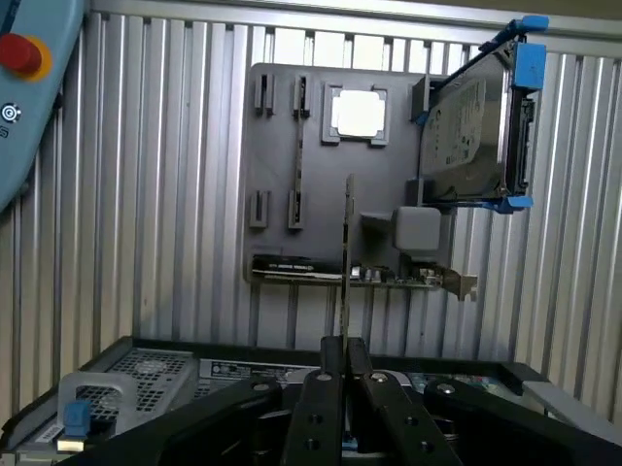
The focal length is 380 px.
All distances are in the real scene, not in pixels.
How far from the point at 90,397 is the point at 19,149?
221 millimetres

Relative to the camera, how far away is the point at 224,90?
0.378m

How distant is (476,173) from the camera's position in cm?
26.6

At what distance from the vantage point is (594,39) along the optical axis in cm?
39.5

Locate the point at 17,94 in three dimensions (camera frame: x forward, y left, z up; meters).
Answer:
(0.325, 0.251, 0.123)

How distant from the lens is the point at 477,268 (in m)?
0.401

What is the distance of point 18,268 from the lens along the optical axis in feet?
1.233

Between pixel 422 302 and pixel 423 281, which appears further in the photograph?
pixel 422 302

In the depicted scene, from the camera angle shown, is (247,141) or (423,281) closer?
(423,281)

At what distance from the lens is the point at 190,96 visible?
1.236ft

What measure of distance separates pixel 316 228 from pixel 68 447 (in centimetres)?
25.5

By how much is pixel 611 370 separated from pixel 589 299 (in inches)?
3.31

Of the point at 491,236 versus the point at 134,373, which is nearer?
the point at 134,373

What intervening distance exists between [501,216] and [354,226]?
15.8cm

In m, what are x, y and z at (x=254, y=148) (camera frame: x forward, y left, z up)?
(0.376, 0.055, 0.088)

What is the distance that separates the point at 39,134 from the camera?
1.103 feet

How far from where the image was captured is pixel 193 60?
1.227 ft
